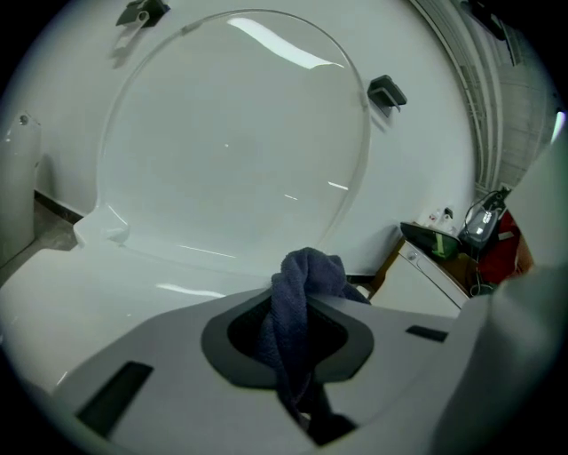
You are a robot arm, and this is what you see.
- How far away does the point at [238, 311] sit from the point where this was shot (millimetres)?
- 69 mm
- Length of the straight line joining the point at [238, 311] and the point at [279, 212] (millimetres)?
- 114 mm
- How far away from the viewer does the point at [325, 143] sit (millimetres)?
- 155 mm
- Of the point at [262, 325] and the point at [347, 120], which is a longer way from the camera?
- the point at [347, 120]
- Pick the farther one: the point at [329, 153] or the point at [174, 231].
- the point at [329, 153]
